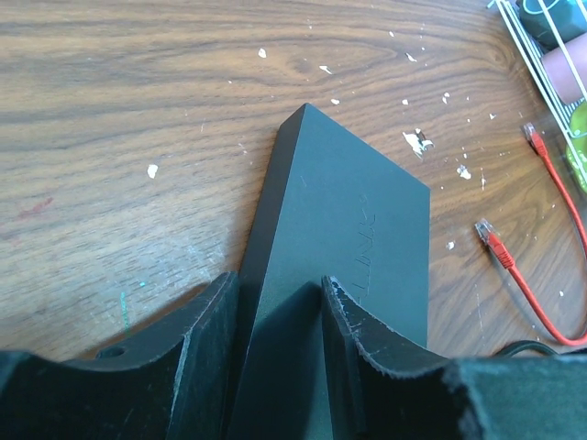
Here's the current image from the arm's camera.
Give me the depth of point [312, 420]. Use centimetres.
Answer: Looks like 13.3 cm.
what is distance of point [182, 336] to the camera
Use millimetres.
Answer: I'd say 82 mm.
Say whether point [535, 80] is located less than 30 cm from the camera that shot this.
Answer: No.
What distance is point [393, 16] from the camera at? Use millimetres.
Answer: That's 313 mm.
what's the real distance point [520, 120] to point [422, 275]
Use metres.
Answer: Roughly 0.338 m.
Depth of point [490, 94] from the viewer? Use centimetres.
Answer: Somewhere near 39.0 cm.
